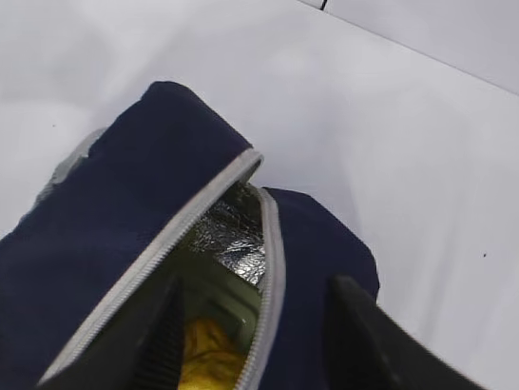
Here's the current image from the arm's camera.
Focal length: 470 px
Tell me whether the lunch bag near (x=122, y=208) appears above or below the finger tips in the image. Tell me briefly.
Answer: The lunch bag near (x=122, y=208) appears above the finger tips in the image.
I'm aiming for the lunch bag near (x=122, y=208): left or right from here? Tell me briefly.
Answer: I'd say left.
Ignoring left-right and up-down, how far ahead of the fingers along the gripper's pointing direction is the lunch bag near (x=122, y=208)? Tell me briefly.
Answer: The lunch bag near (x=122, y=208): 0.066 m.
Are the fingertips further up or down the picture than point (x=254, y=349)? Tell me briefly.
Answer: In the picture, the fingertips appear further up.
